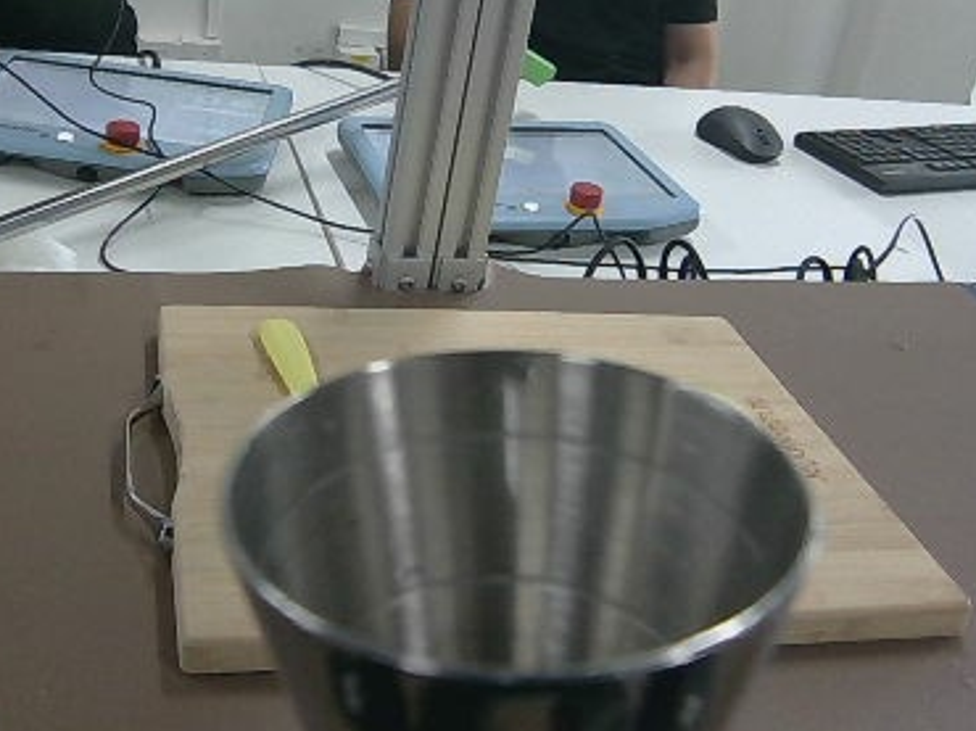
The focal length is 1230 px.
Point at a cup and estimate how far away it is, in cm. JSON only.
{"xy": [523, 579], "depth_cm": 15.0}
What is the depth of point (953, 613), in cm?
51.5
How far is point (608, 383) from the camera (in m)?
0.15
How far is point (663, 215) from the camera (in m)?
1.09
